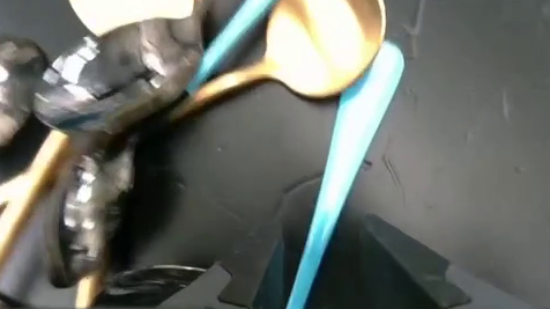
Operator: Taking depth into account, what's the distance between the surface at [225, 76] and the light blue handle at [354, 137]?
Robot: 1.9 inches
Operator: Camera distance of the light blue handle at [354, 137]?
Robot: 4.9 inches
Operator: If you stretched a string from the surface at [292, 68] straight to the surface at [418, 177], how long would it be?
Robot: 2.2 inches
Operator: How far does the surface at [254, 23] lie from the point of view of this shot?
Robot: 5.3 inches
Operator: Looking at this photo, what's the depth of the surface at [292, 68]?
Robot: 5.0 inches
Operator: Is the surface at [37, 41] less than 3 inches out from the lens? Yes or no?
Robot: No
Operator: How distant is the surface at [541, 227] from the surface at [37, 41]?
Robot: 7.5 inches
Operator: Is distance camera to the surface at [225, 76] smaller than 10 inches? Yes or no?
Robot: Yes
